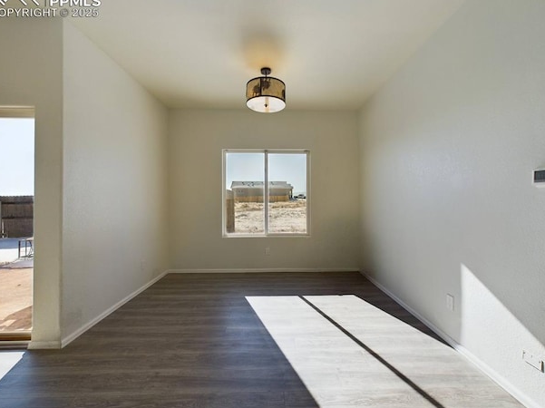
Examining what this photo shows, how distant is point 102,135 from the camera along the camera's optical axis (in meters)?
2.60

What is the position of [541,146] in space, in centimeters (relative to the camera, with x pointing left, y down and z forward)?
(-151, -32, 136)

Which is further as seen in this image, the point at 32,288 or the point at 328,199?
the point at 328,199

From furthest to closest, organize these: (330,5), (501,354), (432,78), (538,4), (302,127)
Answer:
(302,127)
(432,78)
(330,5)
(501,354)
(538,4)

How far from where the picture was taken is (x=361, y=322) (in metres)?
2.47

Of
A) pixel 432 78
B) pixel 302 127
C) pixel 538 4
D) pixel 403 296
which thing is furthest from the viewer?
pixel 302 127

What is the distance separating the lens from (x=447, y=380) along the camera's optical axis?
1.67m

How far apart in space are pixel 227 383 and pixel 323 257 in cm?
286

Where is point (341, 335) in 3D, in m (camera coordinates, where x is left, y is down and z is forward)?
(-0.63, 1.18, 2.24)

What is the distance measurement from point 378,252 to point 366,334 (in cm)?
152

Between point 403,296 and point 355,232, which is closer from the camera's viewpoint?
point 403,296

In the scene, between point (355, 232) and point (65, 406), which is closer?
point (65, 406)

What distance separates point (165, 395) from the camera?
62.2 inches

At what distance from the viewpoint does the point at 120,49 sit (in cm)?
255

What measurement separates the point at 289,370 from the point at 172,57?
3138 mm

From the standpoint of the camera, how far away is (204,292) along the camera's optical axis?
3.32m

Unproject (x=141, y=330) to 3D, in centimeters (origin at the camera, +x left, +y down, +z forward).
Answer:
(123, 119, 237)

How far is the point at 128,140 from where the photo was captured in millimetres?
3077

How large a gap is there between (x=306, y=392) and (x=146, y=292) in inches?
102

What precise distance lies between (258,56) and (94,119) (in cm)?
176

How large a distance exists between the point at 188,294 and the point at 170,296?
0.21 metres

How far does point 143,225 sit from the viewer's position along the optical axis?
11.3 feet

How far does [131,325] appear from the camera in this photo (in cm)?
248
